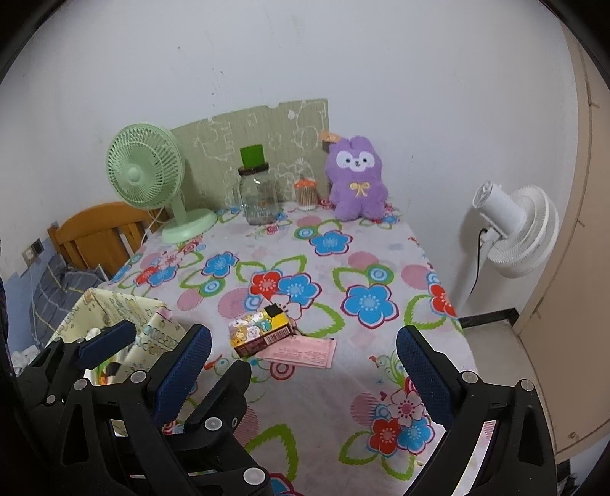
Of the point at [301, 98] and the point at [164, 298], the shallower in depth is the point at [164, 298].
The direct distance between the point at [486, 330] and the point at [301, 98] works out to 1349 millimetres.
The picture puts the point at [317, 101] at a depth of 493 millimetres.
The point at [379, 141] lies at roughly 541 millimetres from the camera.
